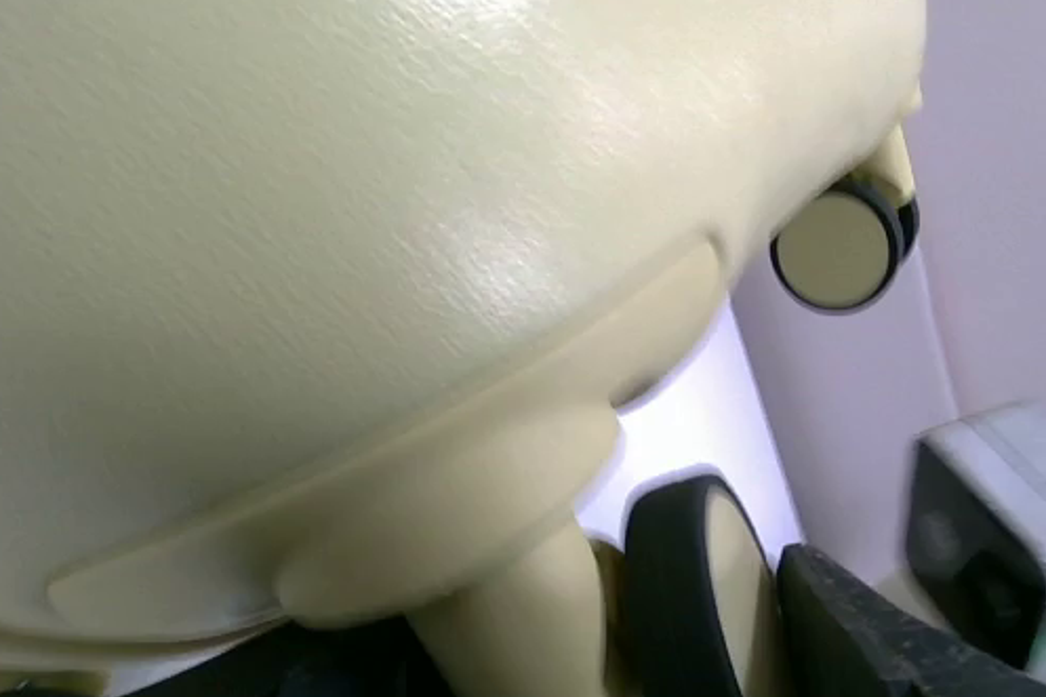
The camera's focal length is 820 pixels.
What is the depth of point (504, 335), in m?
0.076
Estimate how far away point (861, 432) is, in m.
0.694
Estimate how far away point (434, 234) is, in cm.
7.2
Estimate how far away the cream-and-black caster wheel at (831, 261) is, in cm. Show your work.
Actual span ≈ 5.4 cm
Endpoints: (796, 297), (889, 203)
Apparent span = √((889 − 796)² + (297 − 203)²) = 132 px
Distance = focal length × actual span / apparent span = 820 × 5.4 / 132 = 33.5 cm
